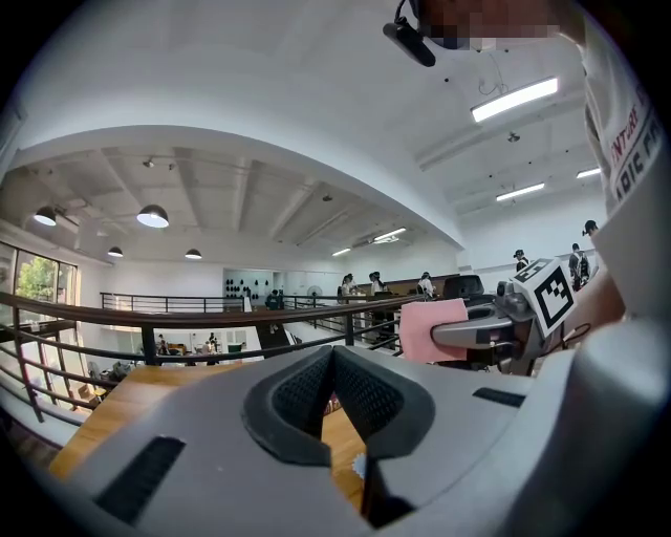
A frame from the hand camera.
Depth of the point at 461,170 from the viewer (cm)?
245.7 centimeters

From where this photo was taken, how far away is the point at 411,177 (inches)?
88.5 inches

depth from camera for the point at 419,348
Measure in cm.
19.1 centimeters

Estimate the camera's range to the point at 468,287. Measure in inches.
38.3 inches

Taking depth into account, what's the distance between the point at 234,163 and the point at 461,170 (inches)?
182.3 inches

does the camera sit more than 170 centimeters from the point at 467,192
yes

